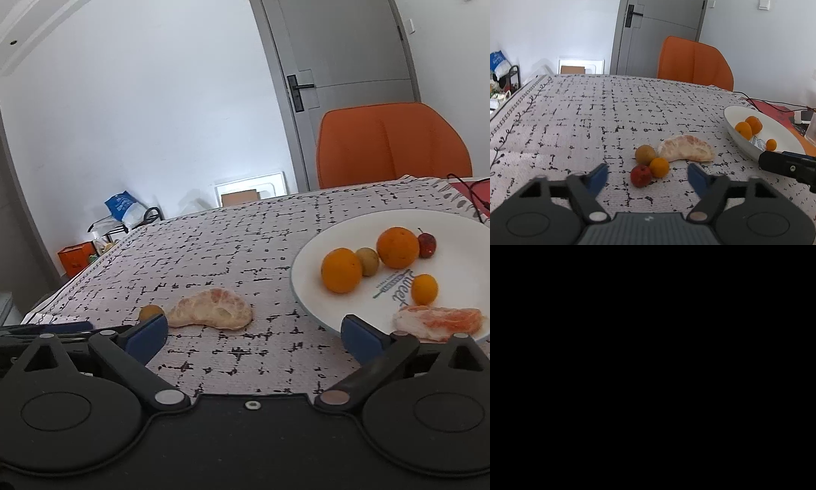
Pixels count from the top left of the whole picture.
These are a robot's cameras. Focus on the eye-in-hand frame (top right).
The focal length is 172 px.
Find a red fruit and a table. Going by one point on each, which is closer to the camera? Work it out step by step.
Red fruit: at (641, 176), depth ≈ 17.3 cm
Table: at (604, 110), depth ≈ 30.0 cm
Compare the depths: 17.3 < 30.0
Answer: red fruit
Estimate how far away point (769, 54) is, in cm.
84.1
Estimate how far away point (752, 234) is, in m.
0.043
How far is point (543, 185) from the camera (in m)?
0.076
